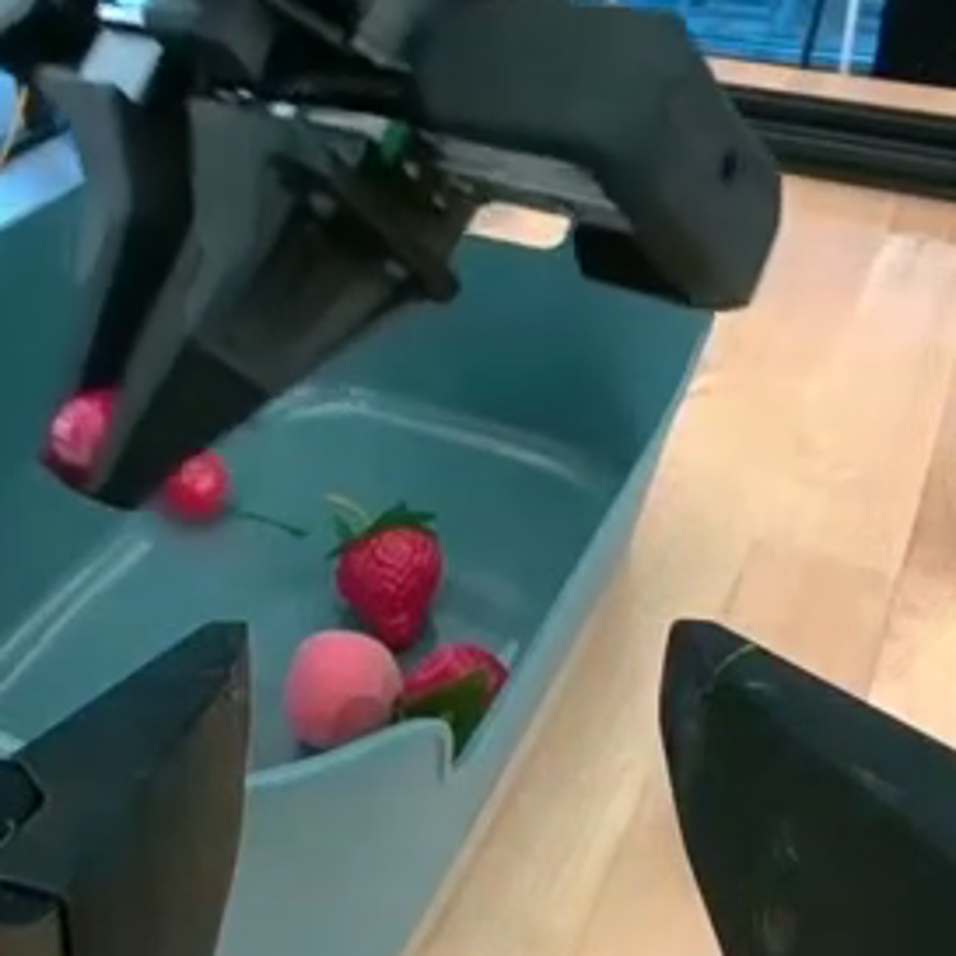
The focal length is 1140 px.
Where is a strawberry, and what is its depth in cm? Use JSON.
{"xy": [386, 555], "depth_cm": 34.4}
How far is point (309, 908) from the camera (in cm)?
21.3
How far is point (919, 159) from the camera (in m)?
0.599
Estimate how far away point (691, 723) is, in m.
0.097
